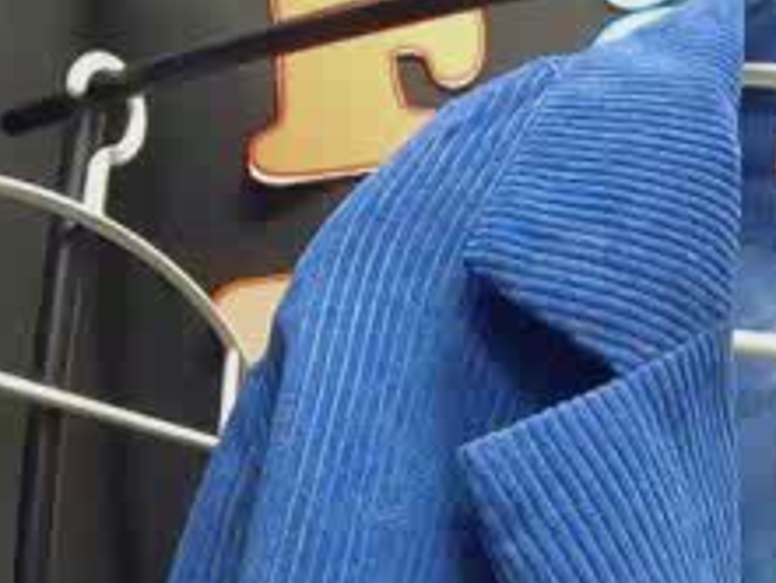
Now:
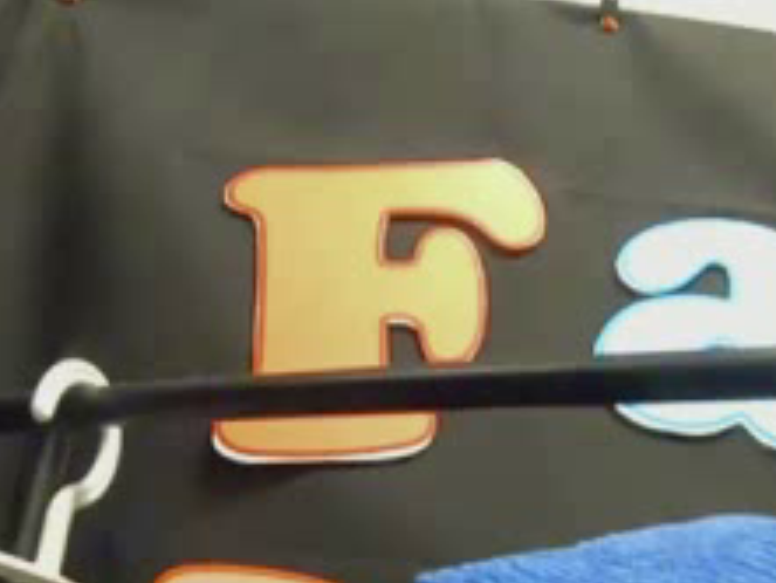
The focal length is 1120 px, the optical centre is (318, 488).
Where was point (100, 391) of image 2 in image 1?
[120, 71]
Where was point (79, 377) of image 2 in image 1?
[101, 65]
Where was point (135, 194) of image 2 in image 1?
out of view
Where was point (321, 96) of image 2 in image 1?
out of view
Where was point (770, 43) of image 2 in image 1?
out of view
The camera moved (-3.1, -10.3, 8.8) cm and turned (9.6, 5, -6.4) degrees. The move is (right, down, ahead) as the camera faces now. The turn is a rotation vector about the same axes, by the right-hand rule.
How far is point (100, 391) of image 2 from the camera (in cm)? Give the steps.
Match in image 1: (120, 71)
Lens distortion: too large to triangulate
Estimated depth ≈ 39.8 cm
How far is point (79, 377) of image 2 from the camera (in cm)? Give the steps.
Match in image 1: (101, 65)
Lens distortion: too large to triangulate
Estimated depth ≈ 40.1 cm
